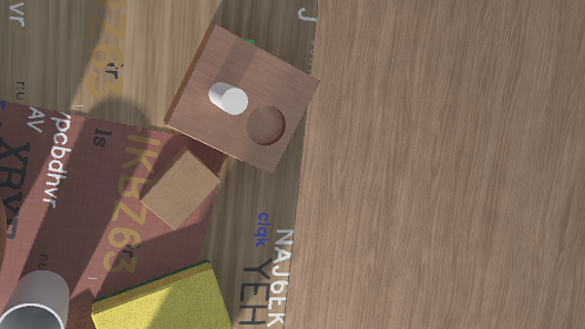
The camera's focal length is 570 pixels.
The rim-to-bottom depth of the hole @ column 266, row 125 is 0.9 centimeters.
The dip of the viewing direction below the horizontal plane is 69°.
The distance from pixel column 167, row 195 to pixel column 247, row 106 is 10.2 centimeters.
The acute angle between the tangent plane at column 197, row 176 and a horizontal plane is 0°.
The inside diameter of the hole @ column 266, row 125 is 3.4 centimeters.
